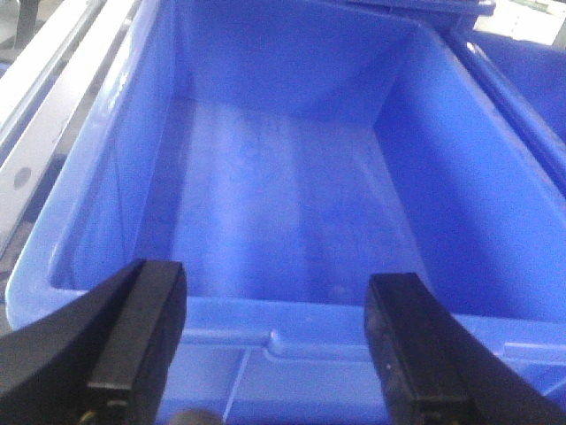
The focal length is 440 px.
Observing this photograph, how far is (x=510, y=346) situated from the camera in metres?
0.237

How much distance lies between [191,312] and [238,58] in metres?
0.467

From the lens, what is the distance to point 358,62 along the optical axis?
0.618 meters

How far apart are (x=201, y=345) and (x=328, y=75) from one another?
500mm

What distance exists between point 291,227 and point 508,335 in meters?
0.275

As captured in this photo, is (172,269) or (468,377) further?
(172,269)

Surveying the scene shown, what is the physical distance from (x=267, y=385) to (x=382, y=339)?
0.563 ft

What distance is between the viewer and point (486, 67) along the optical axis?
0.519m

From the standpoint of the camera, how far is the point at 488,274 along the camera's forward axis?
1.300 feet

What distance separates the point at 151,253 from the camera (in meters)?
0.424

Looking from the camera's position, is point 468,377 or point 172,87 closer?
point 468,377

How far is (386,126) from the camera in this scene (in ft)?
2.065

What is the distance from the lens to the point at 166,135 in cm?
56.2

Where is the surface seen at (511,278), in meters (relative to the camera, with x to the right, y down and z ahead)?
(0.198, 0.070, 0.369)

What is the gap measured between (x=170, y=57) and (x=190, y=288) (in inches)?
12.48

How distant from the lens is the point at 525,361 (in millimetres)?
240

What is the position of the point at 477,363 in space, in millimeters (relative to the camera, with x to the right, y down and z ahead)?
(38, 31, 83)

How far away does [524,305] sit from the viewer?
1.157 feet

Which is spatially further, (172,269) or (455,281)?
(455,281)

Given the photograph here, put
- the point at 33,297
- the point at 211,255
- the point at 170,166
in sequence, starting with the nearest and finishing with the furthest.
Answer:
the point at 33,297 → the point at 211,255 → the point at 170,166

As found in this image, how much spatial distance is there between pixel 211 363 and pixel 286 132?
44.1 cm

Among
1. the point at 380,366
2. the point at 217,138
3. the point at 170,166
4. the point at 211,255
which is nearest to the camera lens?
the point at 380,366

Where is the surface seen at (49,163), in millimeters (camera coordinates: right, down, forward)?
(-248, -34, 488)
